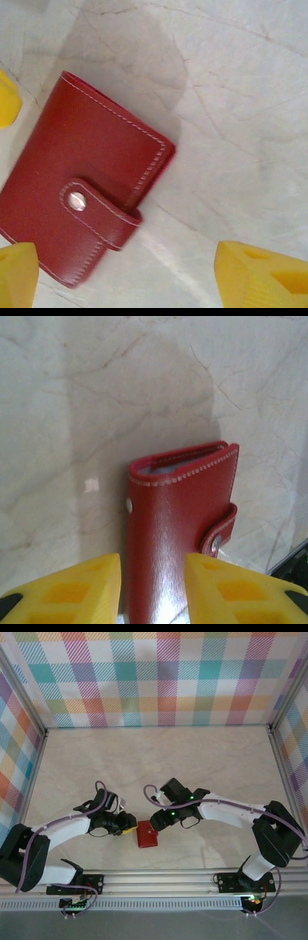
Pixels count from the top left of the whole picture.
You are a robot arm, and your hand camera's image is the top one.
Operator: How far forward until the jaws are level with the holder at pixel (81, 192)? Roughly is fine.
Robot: 6 cm
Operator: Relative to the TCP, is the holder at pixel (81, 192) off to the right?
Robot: no
